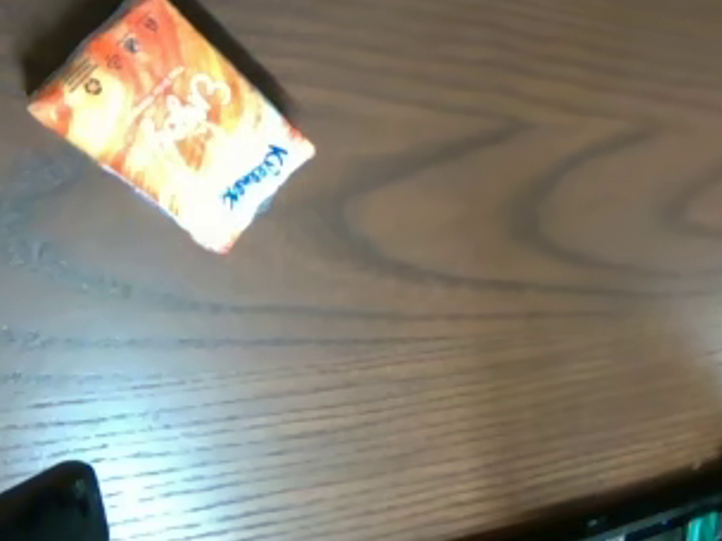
**Question:** Is the orange box seen at (148, 100)'s width under 20 millimeters?
**Answer:** nope

